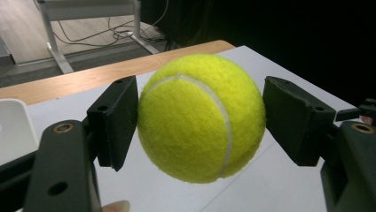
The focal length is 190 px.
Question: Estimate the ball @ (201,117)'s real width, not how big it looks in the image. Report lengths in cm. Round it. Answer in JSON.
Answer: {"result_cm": 7}

